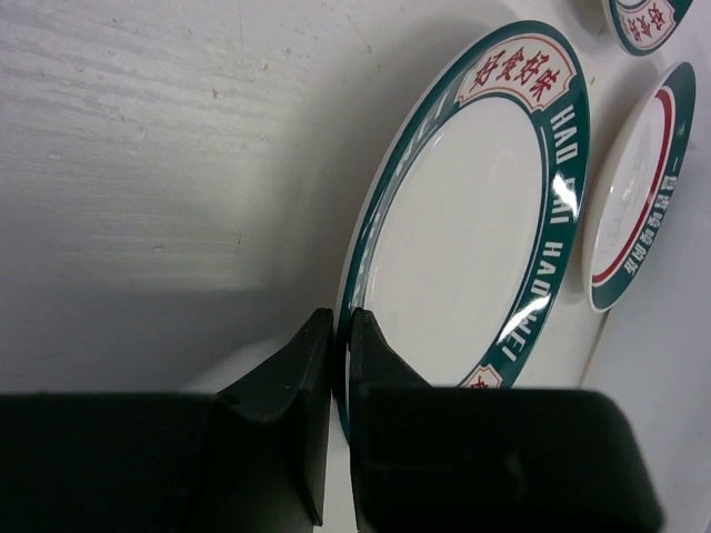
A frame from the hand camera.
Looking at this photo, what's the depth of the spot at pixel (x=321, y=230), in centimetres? 14.7 centimetres
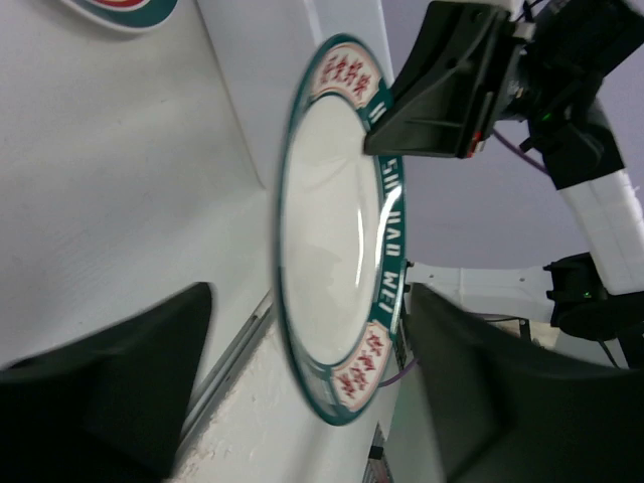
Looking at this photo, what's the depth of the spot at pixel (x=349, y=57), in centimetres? 21.1 centimetres
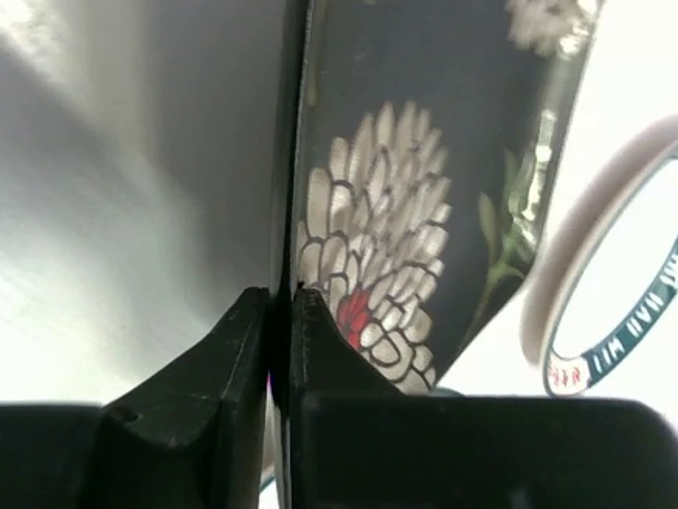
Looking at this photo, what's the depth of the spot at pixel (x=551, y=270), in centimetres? 34.7 centimetres
